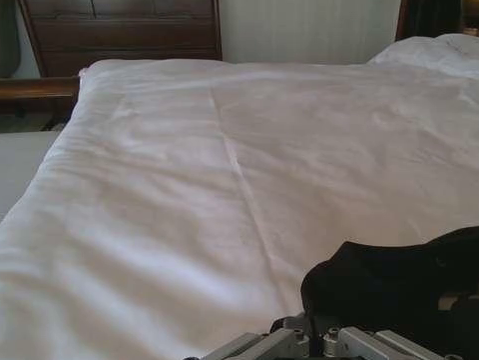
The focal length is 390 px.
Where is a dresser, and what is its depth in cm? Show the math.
Pixel: (79, 27)
Endpoints: (28, 32), (219, 32)
Apparent span = 219 − 28 = 191 px
Actual span ≈ 113.4 cm
Depth = focal length × actual span ÷ apparent span = 390 × 113.4 ÷ 191 = 231.5 cm
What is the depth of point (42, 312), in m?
0.325
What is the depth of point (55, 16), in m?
2.323
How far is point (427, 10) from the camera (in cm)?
316.7
